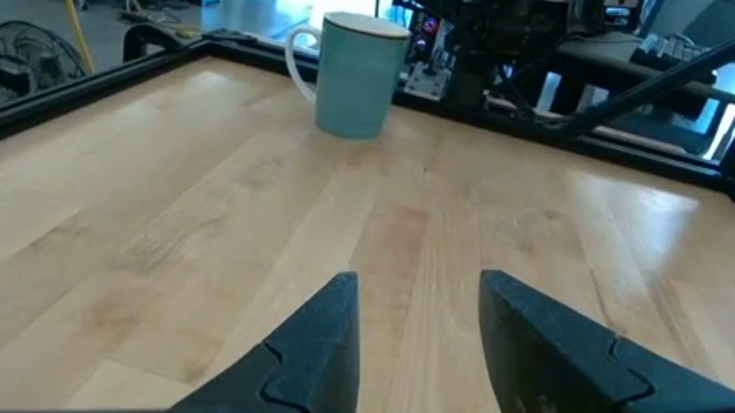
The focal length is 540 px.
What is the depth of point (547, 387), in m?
0.075
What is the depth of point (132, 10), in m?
4.455
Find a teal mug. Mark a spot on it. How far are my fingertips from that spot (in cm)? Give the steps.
Where the fingertips would meet: pixel (416, 288), depth ≈ 11.0 cm
Teal mug: pixel (364, 40), depth ≈ 54.0 cm
Forward = object depth - fingertip depth = 54.0 - 11.0 = 43.0 cm
Right of the fingertips ≈ -1.2 cm
Down from the fingertips ≈ -17.2 cm
Straight-line distance = sqrt(forward^2 + right^2 + down^2) = sqrt(43.0^2 + (-1.2)^2 + (-17.2)^2) = 46.3 cm
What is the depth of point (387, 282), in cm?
37.3
